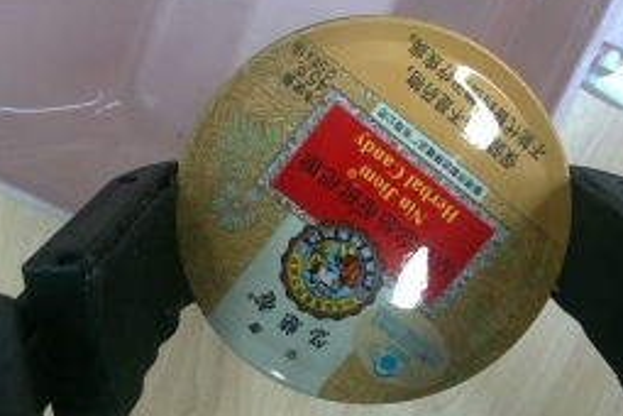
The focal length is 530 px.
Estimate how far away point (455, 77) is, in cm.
8.5
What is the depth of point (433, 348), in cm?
9.4
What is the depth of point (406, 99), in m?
0.086
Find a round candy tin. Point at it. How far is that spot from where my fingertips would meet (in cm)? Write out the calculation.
Where the fingertips would meet: pixel (365, 216), depth ~ 11.4 cm
Round candy tin: pixel (375, 211), depth ~ 8.9 cm
Forward = object depth - fingertip depth = 8.9 - 11.4 = -2.5 cm
Right of the fingertips ~ 0.0 cm
Down from the fingertips ~ -0.2 cm
Distance = sqrt(forward**2 + right**2 + down**2) = sqrt((-2.5)**2 + 0.0**2 + (-0.2)**2) = 2.5 cm
